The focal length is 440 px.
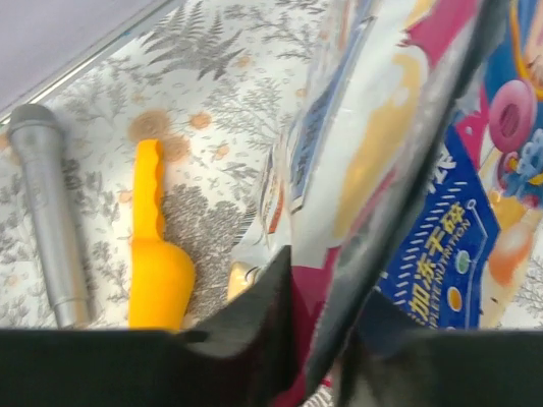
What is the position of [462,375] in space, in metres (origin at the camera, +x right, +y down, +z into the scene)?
(0.014, 0.012, 0.031)

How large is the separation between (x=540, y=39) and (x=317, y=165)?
5.99 inches

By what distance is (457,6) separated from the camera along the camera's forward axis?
99 mm

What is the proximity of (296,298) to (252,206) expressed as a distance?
0.32 metres

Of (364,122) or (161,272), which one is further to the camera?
(161,272)

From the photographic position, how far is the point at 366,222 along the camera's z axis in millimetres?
91

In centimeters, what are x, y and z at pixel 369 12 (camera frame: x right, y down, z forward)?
(2.5, -4.8, 10.9)

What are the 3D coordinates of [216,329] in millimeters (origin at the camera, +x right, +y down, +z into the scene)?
(-10, 23, 80)

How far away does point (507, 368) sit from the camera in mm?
30

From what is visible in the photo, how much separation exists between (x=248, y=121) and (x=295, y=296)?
36.7 centimetres

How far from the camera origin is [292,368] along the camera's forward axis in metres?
0.09

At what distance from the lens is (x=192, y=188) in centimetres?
43.2

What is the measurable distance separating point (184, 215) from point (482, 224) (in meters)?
0.29

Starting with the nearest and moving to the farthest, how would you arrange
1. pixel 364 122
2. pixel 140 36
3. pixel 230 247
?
pixel 364 122 < pixel 230 247 < pixel 140 36

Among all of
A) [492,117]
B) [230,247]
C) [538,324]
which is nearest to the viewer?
[492,117]

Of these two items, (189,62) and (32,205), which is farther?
(189,62)

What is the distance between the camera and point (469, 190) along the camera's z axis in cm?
18.8

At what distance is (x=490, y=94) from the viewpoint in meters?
0.17

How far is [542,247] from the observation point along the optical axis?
0.34 m

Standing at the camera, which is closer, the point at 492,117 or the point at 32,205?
the point at 492,117

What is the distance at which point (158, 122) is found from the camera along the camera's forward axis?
0.47m

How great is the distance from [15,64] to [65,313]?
334mm

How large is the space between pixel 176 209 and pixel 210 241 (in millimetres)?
49
